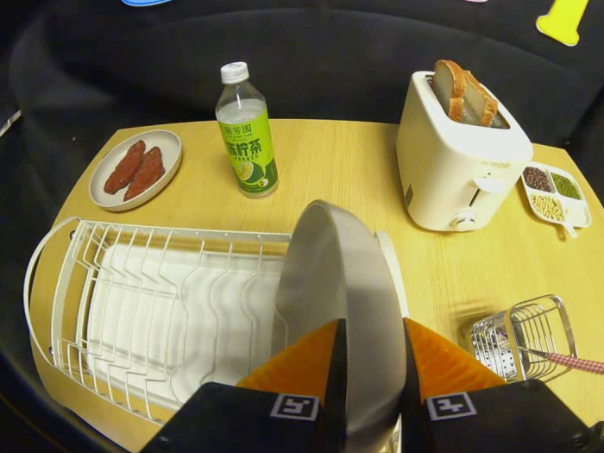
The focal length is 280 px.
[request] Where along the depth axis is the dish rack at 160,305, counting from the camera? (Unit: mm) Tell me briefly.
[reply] Estimated at 302 millimetres.
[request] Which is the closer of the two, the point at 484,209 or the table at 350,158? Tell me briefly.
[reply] Pretty sure it's the point at 484,209.
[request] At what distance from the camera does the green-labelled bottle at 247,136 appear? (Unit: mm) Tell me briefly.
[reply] That's 302 millimetres.
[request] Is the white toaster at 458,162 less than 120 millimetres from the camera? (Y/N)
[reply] N
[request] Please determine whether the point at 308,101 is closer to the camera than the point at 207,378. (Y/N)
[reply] N
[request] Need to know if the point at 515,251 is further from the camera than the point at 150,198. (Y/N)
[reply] N
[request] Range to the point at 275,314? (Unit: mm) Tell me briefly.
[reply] It's 279 millimetres away.
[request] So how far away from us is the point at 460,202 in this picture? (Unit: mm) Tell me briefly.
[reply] Roughly 278 millimetres from the viewpoint.
